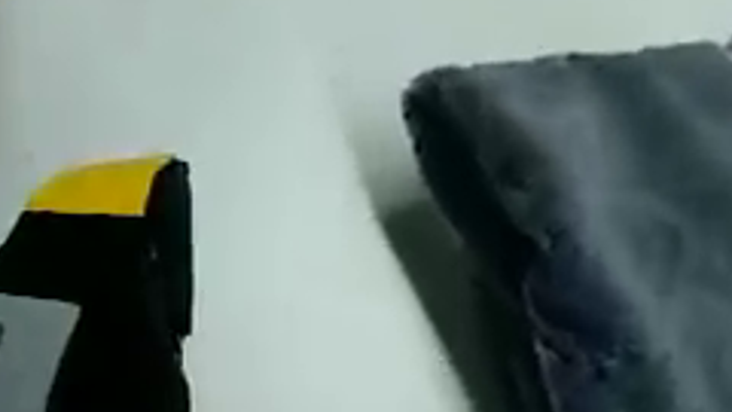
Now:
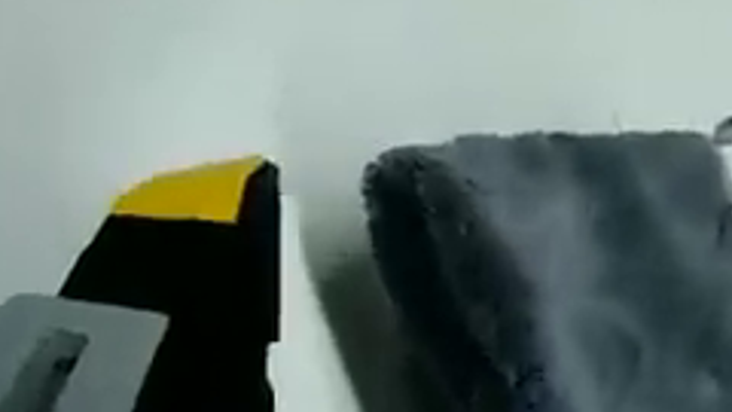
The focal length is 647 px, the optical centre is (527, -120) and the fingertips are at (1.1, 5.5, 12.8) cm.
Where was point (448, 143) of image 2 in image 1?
[469, 68]
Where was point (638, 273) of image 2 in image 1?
[670, 169]
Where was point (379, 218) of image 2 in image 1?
[420, 135]
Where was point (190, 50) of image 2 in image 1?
[243, 43]
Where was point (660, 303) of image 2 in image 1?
[695, 194]
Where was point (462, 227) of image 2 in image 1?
[492, 134]
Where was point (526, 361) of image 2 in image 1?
[561, 236]
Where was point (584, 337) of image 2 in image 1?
[622, 224]
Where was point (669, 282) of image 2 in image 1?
[701, 174]
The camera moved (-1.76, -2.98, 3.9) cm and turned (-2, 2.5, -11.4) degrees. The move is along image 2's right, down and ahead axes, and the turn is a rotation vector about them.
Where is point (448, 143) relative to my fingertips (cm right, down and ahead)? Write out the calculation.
Same point in image 1: (469, 68)
Lens distortion: too large to triangulate
Depth by eye ≈ 20.7 cm
Right of the camera ≈ -2.7 cm
Down from the camera ≈ 9.0 cm
Offset = (right, down, depth) - fingertips = (-2.7, 9.0, 20.7) - (1.1, 5.5, 12.8) = (-3.8, 3.5, 7.9) cm
Between the fingers? no
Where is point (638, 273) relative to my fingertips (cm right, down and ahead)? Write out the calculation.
Same point in image 1: (670, 169)
Lens distortion: too large to triangulate
Depth by eye ≈ 20.3 cm
Right of the camera ≈ 4.1 cm
Down from the camera ≈ 14.4 cm
Offset = (right, down, depth) - fingertips = (4.1, 14.4, 20.3) - (1.1, 5.5, 12.8) = (3.0, 8.9, 7.5) cm
Between the fingers? no
